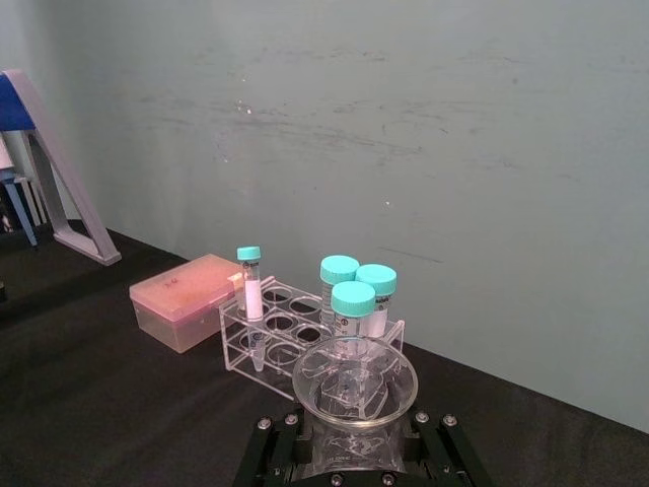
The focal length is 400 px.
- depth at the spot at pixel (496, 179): 60.5 cm
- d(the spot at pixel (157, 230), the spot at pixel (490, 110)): 97.6 cm
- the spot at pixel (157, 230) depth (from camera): 119.4 cm
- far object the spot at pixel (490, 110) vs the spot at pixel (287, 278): the spot at pixel (287, 278)
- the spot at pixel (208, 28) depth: 81.5 cm
